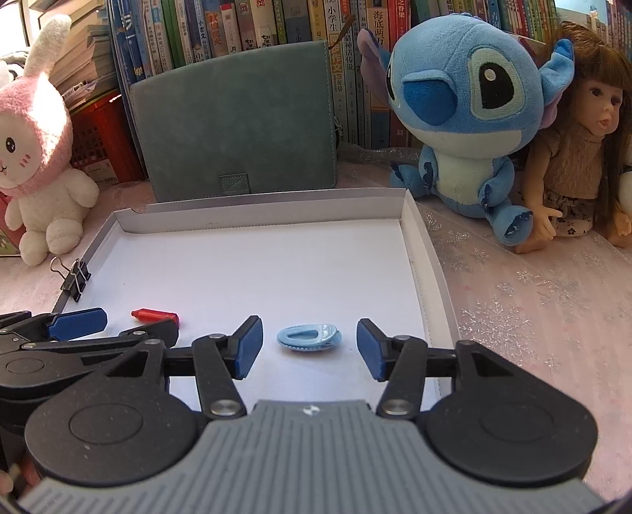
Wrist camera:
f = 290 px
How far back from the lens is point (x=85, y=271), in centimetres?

That's 21.5 centimetres.

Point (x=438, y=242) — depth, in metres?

Point (x=438, y=242) sits about 0.241 metres away.

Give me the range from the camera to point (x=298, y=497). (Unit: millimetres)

34 millimetres, roughly.

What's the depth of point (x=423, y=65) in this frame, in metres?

I'd say 0.171 metres.

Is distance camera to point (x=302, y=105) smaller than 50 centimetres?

Yes

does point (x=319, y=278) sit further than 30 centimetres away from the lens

No

